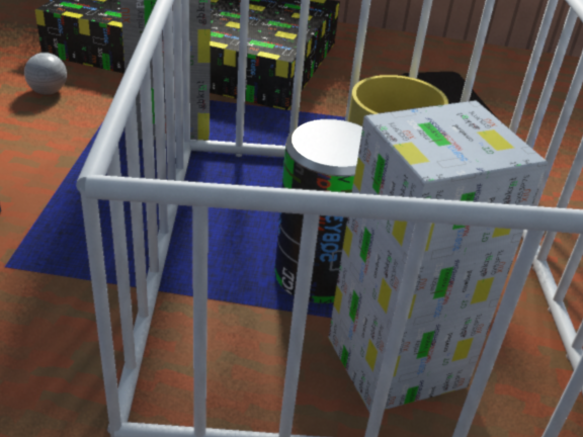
Query: How much distance separates the camera from the box located at (453, 254)? Roughly is fine.
Result: around 38 centimeters
Query: From where the camera stands, is the ball located at (45, 73) or point (364, 360) closer?
Result: point (364, 360)
Query: Let me know the depth of point (293, 184). Roughly is fine.
Result: around 47 centimeters
Query: What's the distance to point (502, 411) from the camera position? Roughly is fine.
Result: around 46 centimeters
Query: If I drew a straight line from the ball located at (45, 73) to the box located at (453, 254), how long would it be? Roughly is fine.
Result: around 50 centimeters
